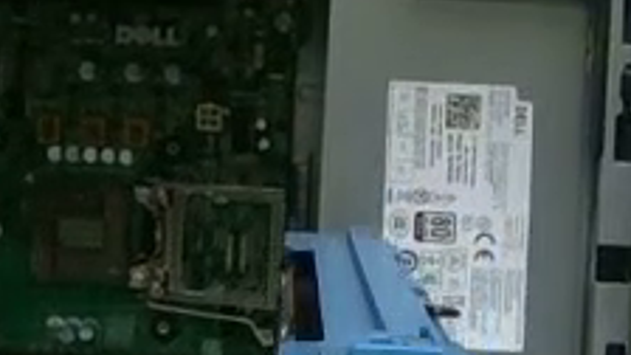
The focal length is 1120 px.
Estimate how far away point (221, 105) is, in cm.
46.3
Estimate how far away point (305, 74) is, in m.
0.469
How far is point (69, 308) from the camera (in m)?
0.465
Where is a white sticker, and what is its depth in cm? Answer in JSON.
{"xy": [460, 136], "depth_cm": 32.7}
